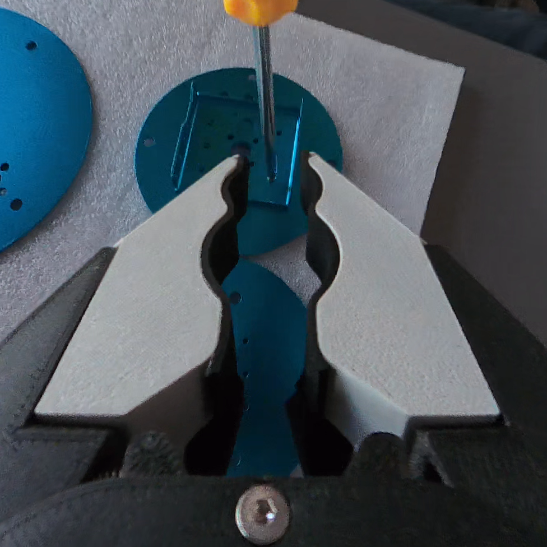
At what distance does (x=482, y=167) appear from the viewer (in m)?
0.181

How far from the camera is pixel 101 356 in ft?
0.249

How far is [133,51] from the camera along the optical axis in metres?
0.181

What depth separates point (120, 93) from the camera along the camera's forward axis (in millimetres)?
176

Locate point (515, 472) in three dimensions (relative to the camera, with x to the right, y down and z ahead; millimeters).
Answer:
(31, 24, 62)

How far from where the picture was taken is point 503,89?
0.622 feet

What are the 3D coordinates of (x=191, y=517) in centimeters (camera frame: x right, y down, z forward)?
(-0.9, 2.6, 5.5)

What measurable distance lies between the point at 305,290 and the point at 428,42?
13.0 cm

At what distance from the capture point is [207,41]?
18.4 cm

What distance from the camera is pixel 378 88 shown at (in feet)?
0.601

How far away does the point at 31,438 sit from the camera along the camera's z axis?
0.066 meters

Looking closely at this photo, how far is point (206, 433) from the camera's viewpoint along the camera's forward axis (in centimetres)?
15.2

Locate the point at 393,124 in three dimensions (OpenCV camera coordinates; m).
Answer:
(0.050, -0.063, 0.181)
